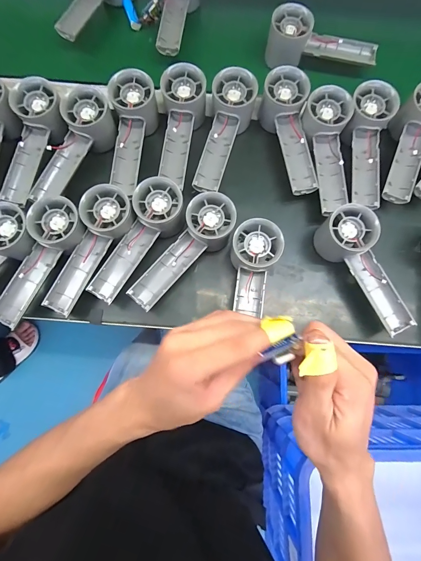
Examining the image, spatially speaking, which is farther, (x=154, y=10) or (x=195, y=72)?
(x=154, y=10)

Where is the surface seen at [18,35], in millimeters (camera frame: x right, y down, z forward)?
(-616, -782, 897)

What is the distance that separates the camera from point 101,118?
34.7 cm

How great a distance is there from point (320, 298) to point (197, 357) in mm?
226

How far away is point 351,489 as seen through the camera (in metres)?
0.211

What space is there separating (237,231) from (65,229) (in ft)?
0.652

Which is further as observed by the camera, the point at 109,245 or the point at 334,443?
the point at 109,245

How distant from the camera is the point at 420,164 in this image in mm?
358

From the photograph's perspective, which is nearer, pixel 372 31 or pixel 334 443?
pixel 334 443

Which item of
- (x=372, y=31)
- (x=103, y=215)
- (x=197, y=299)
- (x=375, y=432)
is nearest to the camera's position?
(x=103, y=215)

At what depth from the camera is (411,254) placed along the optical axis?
1.229 ft

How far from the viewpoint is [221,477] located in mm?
384

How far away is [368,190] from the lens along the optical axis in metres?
0.356

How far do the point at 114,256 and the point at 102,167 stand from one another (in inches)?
6.15

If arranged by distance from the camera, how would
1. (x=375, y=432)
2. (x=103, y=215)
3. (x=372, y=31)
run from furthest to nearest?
(x=372, y=31), (x=375, y=432), (x=103, y=215)

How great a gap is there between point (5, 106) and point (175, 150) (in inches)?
8.42

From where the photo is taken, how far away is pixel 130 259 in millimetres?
343

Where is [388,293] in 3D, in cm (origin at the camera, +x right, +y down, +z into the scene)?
(21.2, 1.5, 33.4)

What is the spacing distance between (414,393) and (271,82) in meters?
0.917

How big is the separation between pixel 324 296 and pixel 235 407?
0.839 ft

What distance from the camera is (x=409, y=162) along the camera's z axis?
36.2cm

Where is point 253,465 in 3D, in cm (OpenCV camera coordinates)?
(6.7, 28.6, 43.3)

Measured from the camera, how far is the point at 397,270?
382mm
